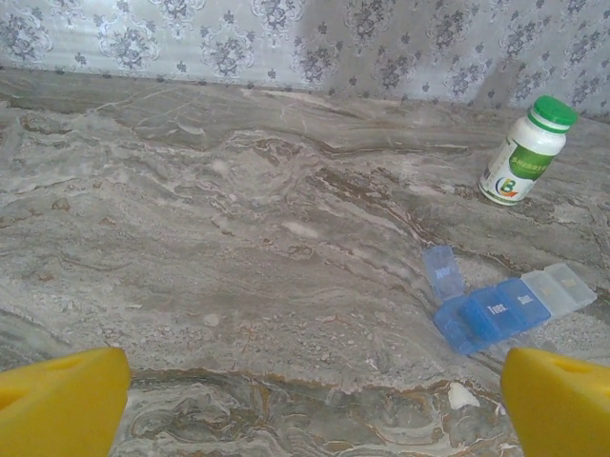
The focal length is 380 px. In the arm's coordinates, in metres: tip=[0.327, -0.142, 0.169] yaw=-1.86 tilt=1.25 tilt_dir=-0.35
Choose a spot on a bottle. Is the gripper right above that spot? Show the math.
Bottle: pixel (535, 140)
Spot straight below the gripper: below the picture
Offset right in the picture ≈ 0.227 m
Offset up in the picture ≈ 0.275 m
Picture right, in the arm's axes = (cos(yaw), sin(yaw)) = (cos(-1.86), sin(-1.86)) = (-0.285, -0.958)
Picture up, in the arm's axes = (-sin(yaw), cos(yaw)) = (0.958, -0.285)
Move = offset right · picture right + offset up · picture up = 0.227 · (-0.285, -0.958) + 0.275 · (0.958, -0.285) = (0.199, -0.296) m
New position = tip + move = (0.327, -0.142) + (0.199, -0.296) = (0.526, -0.438) m
Distance to move = √(0.199² + (-0.296)²) = 0.357 m
Lined up (within 0.02 m)? 0.357 ≥ 0.02, so no
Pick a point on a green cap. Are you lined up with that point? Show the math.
Green cap: pixel (549, 109)
Spot straight below the gripper: below the picture
Offset right in the picture ≈ 0.230 m
Offset up in the picture ≈ 0.289 m
Picture right, in the arm's axes = (cos(yaw), sin(yaw)) = (cos(-1.86), sin(-1.86)) = (-0.285, -0.958)
Picture up, in the arm's axes = (-sin(yaw), cos(yaw)) = (0.958, -0.285)
Move = offset right · picture right + offset up · picture up = 0.230 · (-0.285, -0.958) + 0.289 · (0.958, -0.285) = (0.211, -0.303) m
New position = tip + move = (0.327, -0.142) + (0.211, -0.303) = (0.538, -0.445) m
Distance to move = √(0.211² + (-0.303)²) = 0.369 m
Lined up (within 0.02 m)? 0.369 ≥ 0.02, so no
